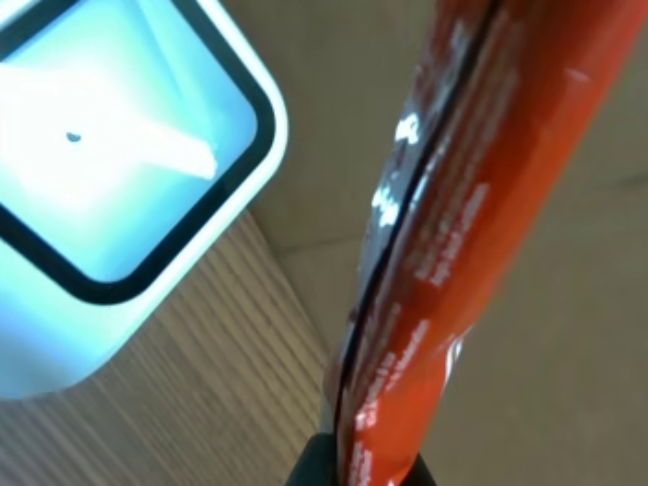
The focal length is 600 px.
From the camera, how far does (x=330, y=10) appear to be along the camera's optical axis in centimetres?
23.5

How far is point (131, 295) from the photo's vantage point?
0.168 m

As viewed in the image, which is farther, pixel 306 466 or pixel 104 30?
pixel 104 30

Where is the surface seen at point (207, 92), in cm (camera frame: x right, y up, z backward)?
(-3.4, 4.4, -17.9)

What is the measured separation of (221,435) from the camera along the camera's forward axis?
26.5 cm

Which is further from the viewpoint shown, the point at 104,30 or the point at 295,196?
the point at 295,196

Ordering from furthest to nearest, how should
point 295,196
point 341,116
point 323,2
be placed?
point 295,196, point 341,116, point 323,2

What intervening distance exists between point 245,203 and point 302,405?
0.495 feet

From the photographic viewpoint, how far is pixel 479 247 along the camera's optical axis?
62 mm

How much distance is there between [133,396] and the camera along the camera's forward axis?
9.31 inches

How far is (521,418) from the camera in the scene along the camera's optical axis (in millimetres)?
293

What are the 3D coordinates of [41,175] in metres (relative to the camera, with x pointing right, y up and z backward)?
(-0.070, 0.017, -0.155)

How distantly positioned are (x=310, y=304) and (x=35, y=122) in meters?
0.186

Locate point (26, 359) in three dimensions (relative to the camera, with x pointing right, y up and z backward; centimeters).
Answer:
(-7.9, -3.1, -16.5)

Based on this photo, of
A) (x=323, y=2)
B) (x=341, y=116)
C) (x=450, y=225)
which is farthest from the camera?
(x=341, y=116)

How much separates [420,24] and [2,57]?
0.454 feet

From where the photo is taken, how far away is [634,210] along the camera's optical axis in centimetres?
21.4

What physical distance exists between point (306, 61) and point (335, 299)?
12.1 cm

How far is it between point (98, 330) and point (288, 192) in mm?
143

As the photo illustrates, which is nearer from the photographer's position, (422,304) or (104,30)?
(422,304)

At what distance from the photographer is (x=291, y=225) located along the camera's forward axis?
300mm

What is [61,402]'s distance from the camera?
0.710ft

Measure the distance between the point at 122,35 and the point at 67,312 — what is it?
74 millimetres
